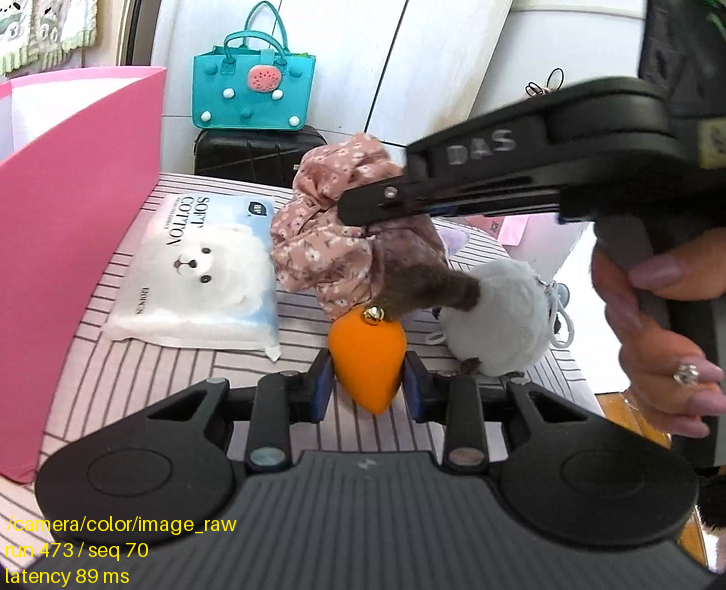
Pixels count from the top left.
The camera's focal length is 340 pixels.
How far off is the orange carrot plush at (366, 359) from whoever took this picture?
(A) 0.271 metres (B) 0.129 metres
B
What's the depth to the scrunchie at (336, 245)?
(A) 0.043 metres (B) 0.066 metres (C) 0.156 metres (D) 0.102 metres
C
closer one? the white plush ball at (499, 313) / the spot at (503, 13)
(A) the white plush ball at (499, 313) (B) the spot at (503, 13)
A
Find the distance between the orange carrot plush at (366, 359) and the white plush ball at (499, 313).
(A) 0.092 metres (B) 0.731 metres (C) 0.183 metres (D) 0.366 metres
A
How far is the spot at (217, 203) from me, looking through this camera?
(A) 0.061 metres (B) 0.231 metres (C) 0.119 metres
B
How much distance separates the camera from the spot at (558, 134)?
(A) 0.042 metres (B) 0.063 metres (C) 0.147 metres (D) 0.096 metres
B
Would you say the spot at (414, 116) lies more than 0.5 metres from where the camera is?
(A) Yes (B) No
A
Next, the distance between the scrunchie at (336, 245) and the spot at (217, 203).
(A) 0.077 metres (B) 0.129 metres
B
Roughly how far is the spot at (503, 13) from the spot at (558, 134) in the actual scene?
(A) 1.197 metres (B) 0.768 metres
A
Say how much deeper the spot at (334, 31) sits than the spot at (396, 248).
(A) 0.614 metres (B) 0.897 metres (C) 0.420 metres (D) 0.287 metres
A
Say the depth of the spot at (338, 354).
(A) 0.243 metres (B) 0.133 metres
B
